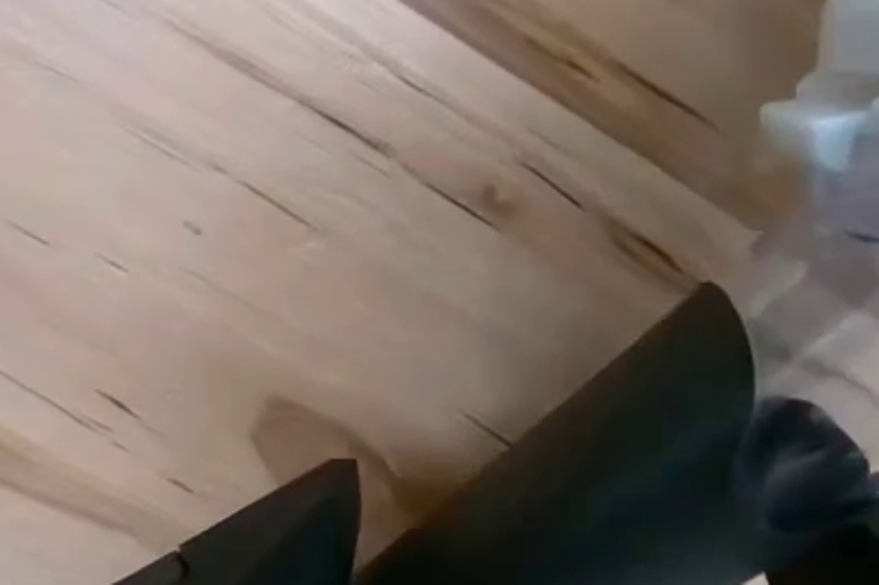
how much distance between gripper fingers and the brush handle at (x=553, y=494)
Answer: 1.9cm
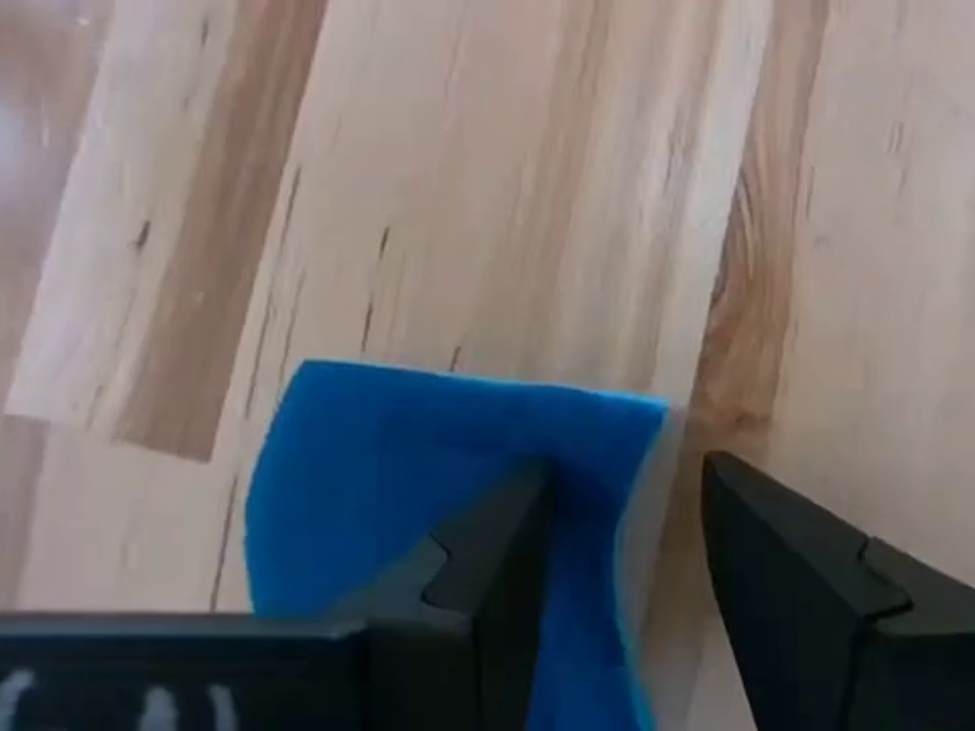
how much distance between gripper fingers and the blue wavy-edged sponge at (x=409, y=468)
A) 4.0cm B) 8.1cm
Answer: A
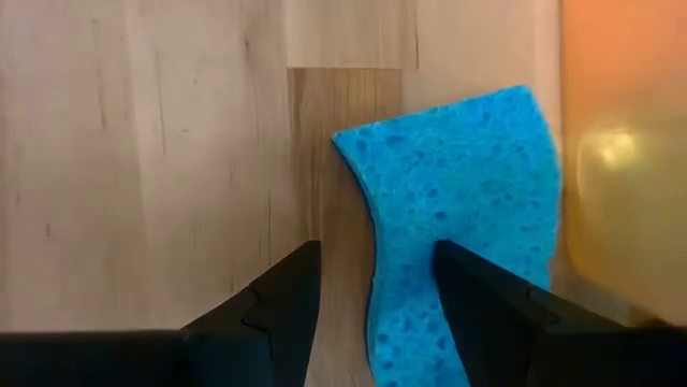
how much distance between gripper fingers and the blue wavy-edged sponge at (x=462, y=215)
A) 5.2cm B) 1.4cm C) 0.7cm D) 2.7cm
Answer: D
